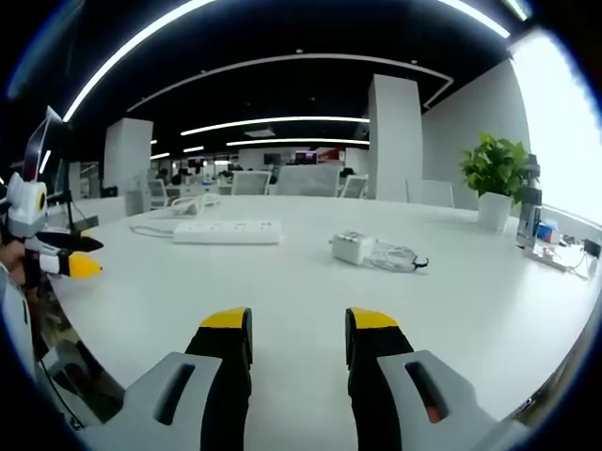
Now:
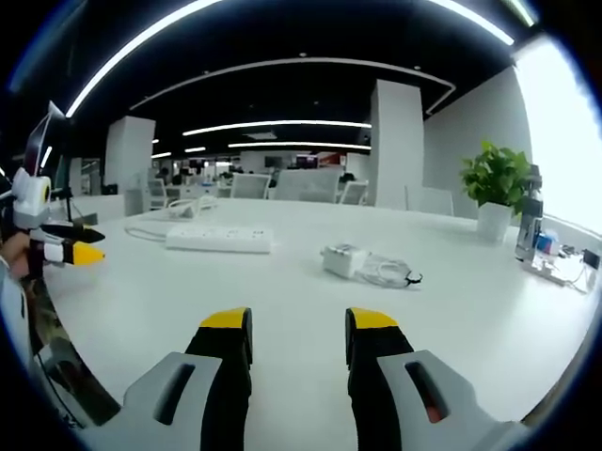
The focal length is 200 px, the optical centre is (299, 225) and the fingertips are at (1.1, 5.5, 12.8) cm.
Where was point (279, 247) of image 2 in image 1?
[285, 239]
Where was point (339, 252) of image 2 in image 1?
[347, 239]
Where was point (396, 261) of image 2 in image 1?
[401, 248]
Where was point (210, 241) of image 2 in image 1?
[218, 235]
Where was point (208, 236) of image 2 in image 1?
[215, 229]
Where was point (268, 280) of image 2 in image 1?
[278, 269]
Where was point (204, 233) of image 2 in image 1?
[212, 227]
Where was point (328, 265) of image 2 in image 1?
[337, 253]
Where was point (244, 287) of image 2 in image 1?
[251, 279]
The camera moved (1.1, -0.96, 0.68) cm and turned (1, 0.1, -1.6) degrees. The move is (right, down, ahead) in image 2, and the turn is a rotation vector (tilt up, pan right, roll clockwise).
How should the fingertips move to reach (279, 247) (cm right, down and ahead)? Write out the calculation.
In image 1: (285, 239)
Lens distortion: small
Without the rotation = (285, 239) rotated by (-1, -0.1, 1.6) degrees = (284, 242)
Disparity in x = 284 - 279 = 5 px, too small to triangulate
Depth ≈ 36.0 cm
Right of the camera ≈ -3.8 cm
Down from the camera ≈ 4.0 cm
Offset = (right, down, depth) - fingertips = (-3.8, 4.0, 36.0) - (1.1, 5.5, 12.8) = (-4.9, -1.5, 23.2) cm
Between the fingers? no
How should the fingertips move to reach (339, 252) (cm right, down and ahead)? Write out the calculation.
In image 1: (347, 239)
Lens distortion: small
Without the rotation = (347, 239) rotated by (-1, -0.1, 1.6) degrees = (346, 244)
Disparity in y = 244 - 252 = -8 px, too small to triangulate
Depth ≈ 25.2 cm
Right of the camera = (x - centre x) * depth / focal length = (339 - 299) * 25.2 / 200 = 5.0 cm
Down from the camera = (y - centre y) * depth / focal length = (252 - 225) * 25.2 / 200 = 3.4 cm
Offset = (right, down, depth) - fingertips = (5.0, 3.4, 25.2) - (1.1, 5.5, 12.8) = (3.9, -2.1, 12.4) cm
Between the fingers? no
